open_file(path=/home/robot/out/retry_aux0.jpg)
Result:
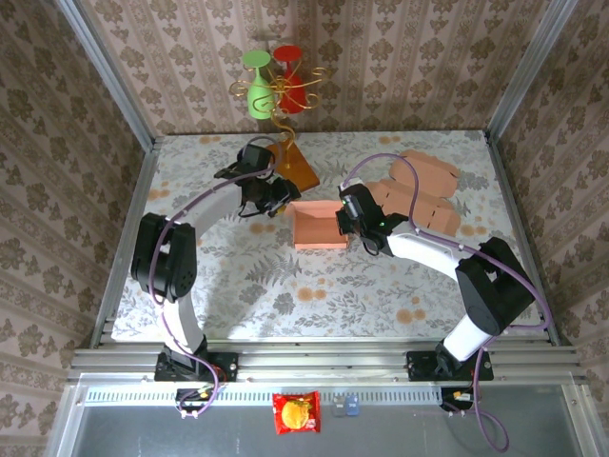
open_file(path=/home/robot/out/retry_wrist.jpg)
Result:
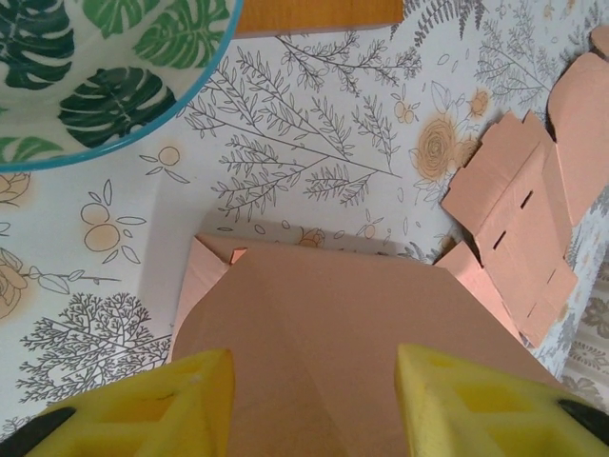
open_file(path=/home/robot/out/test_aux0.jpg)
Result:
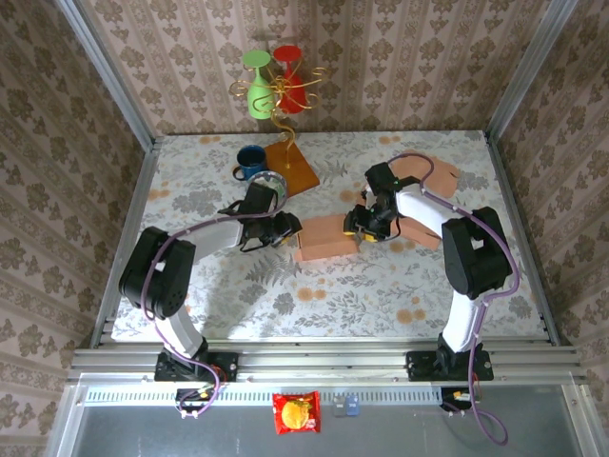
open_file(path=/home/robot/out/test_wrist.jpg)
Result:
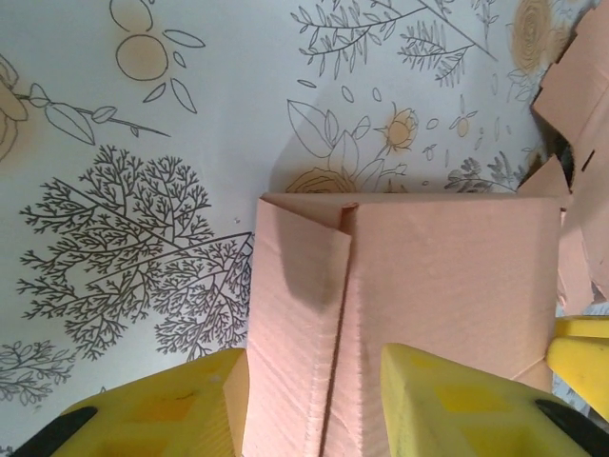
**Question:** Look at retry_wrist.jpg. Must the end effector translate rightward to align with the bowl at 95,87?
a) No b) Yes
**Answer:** a

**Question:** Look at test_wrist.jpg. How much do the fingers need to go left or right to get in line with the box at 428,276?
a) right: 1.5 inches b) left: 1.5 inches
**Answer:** a

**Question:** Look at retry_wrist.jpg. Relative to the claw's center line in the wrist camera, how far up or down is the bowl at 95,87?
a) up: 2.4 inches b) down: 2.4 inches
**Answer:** a

